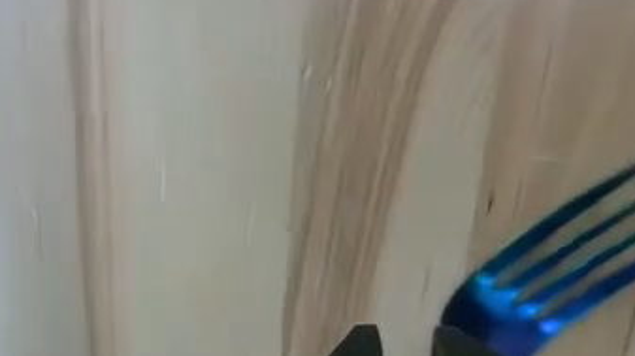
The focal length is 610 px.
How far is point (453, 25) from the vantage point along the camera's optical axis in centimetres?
13.4

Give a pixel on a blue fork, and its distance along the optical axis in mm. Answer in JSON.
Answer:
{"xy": [571, 258], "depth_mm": 137}

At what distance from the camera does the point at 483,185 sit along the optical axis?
0.454ft

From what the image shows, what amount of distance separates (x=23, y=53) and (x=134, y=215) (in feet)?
0.156

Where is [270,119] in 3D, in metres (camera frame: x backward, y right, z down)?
(-0.147, -0.011, -0.013)

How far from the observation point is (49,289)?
0.559 feet

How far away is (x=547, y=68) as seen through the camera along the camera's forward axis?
0.131 meters

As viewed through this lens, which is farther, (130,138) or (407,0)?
(130,138)

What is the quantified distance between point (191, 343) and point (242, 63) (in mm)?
75

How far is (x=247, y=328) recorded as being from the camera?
0.521 feet

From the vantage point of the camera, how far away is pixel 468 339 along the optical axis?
9.6 cm

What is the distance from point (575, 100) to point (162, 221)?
10.3 cm

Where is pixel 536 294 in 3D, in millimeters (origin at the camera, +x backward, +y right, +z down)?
(-140, 52, 28)

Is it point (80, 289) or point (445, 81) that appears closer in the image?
point (445, 81)

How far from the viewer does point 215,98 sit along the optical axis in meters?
0.149

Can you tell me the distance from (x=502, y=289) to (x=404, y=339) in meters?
0.028

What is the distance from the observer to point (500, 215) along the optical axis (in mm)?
139
